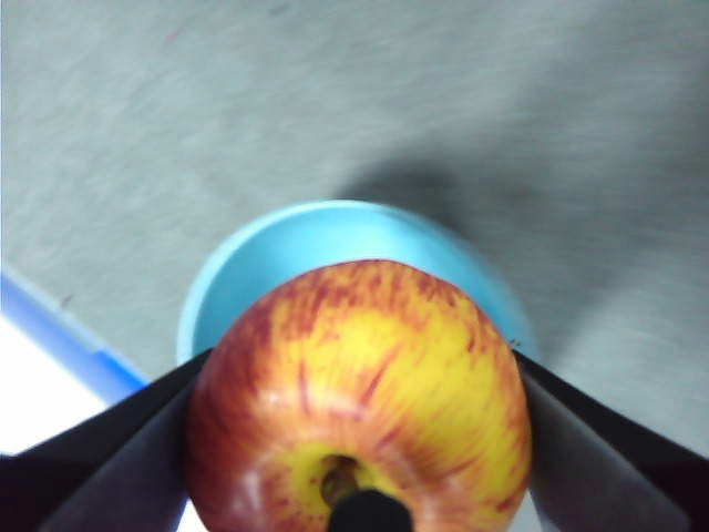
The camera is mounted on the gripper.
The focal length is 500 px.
distance camera point (245, 264)
Measure in mm. Roughly is fine. Leave out the unit. 179
Compute the depth of point (177, 65) in camera coordinates. Measure in mm. Roughly is fine. Leave out the unit. 219
Depth-wise, which is further back, point (651, 326) or point (48, 360)? point (48, 360)
Of point (238, 401) and point (84, 334), which is a longer way from the camera? point (84, 334)
Based on this photo, what's the distance between point (58, 384) and point (177, 65), in mm? Roughly is fine. Leave out the unit. 175
